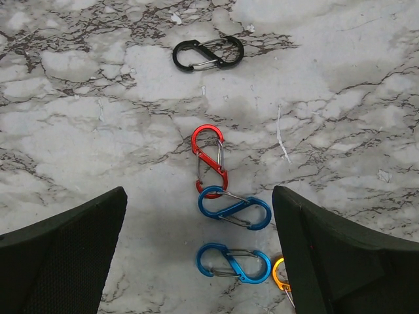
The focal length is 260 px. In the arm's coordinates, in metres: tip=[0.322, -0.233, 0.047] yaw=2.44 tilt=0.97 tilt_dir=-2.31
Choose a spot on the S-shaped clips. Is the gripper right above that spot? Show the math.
S-shaped clips: pixel (232, 212)
Spot straight below the gripper: (199, 191)
Gap right in the picture ≈ 0.023 m
Gap up in the picture ≈ -0.015 m
Picture right, in the arm's axes = (cos(yaw), sin(yaw)) = (cos(2.44), sin(2.44)) = (-0.764, 0.645)
Picture up, in the arm's axes = (-sin(yaw), cos(yaw)) = (-0.645, -0.764)
Move = gap right × picture right + gap up × picture up = 0.023 × (-0.764, 0.645) + (-0.015) × (-0.645, -0.764) = (-0.008, 0.026) m
Goal = tip + move = (0.322, -0.233) + (-0.008, 0.026) = (0.314, -0.207) m
Length of the move = √((-0.008)² + 0.026²) = 0.027 m
Lined up (within 0.02 m)? 0.027 ≥ 0.02, so no
